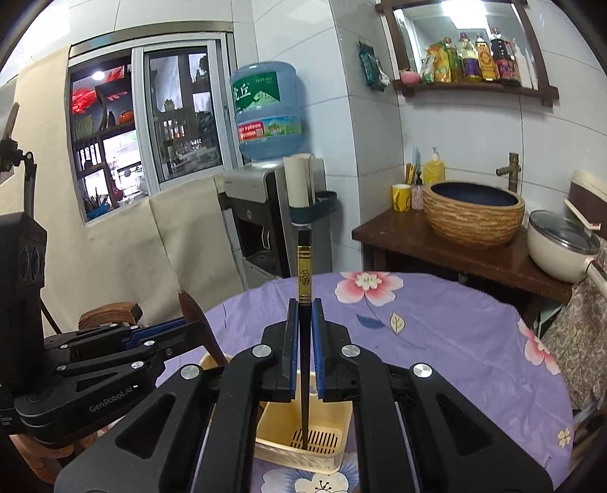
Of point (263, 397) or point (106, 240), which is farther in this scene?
point (106, 240)

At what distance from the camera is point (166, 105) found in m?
0.77

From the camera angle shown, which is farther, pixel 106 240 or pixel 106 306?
pixel 106 240

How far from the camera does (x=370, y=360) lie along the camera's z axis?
7.4cm

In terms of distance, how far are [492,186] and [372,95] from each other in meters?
0.59

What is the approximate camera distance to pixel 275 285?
21.38 inches

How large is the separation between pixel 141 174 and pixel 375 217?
103.5 cm

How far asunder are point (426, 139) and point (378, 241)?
0.57 metres

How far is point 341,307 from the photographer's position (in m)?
0.46

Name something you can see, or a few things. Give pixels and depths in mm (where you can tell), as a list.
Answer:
- white pot (558, 242)
- basket (336, 417)
- purple floral cloth (436, 341): 330 mm
- spoon (193, 307): 151 mm

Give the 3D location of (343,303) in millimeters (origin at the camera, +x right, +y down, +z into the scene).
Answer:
(84, 121, 469)

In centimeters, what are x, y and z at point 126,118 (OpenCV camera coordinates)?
(-80.2, -57.0, 71.0)

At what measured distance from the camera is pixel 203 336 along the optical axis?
144 millimetres

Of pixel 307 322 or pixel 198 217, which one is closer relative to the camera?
pixel 307 322

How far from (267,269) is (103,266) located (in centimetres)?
71.4

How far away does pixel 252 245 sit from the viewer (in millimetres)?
1071

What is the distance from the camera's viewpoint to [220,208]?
993 millimetres

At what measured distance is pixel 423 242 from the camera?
66.6 cm
